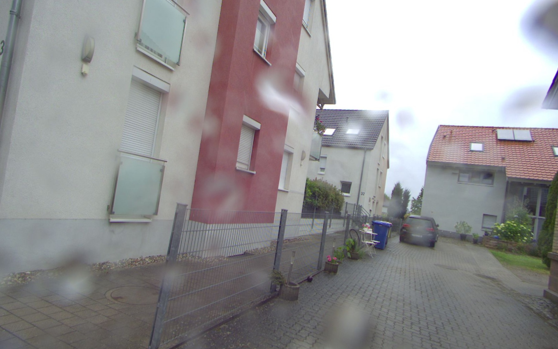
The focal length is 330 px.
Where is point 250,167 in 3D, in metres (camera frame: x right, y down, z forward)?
(-0.75, -0.16, 8.67)

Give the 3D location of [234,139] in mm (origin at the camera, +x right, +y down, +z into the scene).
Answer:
(-1043, -785, 7606)

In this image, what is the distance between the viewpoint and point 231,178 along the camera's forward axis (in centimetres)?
765

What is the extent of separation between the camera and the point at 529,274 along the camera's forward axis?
13.0 metres

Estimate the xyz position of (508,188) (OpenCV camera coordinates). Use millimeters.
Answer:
(17145, 1049, 25132)

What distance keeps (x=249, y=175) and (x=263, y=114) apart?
1.64 m

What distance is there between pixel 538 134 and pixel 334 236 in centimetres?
2878

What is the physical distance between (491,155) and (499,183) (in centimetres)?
226

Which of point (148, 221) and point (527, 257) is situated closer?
point (148, 221)

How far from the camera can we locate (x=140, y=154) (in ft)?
20.0

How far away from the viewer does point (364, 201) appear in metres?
25.0

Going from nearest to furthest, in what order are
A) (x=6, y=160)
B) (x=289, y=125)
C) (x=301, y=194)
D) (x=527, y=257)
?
(x=6, y=160) < (x=289, y=125) < (x=301, y=194) < (x=527, y=257)

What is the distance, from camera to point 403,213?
3581cm

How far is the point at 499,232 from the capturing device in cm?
2121

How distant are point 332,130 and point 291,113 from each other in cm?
1787

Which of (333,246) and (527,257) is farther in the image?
(527,257)

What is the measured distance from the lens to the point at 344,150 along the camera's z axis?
2607 cm

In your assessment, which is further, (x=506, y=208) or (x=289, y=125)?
(x=506, y=208)

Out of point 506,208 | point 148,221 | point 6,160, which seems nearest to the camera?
point 6,160

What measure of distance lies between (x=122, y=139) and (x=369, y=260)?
7.41 metres

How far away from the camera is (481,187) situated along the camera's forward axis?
25997mm

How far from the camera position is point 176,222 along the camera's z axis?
270 inches

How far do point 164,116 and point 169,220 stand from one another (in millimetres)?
2025
